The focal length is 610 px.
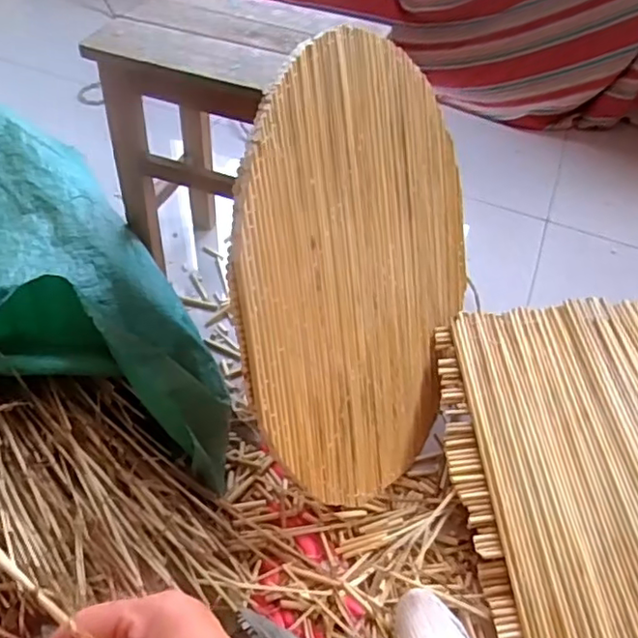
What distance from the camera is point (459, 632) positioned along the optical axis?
0.722 metres

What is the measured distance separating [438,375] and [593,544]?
1.000 ft

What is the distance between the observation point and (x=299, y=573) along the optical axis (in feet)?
2.509

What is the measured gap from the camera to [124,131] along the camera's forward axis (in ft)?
2.824

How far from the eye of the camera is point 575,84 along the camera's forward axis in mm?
1515

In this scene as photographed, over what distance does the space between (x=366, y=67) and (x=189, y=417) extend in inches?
18.78

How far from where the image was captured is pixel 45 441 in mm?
756

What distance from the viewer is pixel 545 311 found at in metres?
0.989

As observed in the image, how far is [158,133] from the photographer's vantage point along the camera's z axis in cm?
108.2

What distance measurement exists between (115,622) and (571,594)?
67.6 centimetres

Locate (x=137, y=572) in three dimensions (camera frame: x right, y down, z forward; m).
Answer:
(-0.204, 0.285, 0.681)

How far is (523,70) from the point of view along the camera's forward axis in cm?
154.5

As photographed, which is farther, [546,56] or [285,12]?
[546,56]

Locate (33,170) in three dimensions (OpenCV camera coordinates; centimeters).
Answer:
(-47.7, -24.8, 101.3)

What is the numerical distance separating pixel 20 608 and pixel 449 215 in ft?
2.542

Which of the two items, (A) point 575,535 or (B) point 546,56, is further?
(B) point 546,56

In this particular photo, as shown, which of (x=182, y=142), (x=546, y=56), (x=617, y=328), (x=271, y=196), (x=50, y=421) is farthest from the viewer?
(x=546, y=56)

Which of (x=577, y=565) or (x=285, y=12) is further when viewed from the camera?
(x=285, y=12)

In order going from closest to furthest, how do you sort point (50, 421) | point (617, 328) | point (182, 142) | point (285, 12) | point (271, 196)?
point (271, 196) → point (50, 421) → point (285, 12) → point (617, 328) → point (182, 142)

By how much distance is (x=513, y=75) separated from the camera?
1.563m

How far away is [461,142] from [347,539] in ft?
3.374

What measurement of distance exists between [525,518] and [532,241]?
27.71 inches

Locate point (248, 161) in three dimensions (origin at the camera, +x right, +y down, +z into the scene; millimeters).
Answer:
(-64, -144, 557)
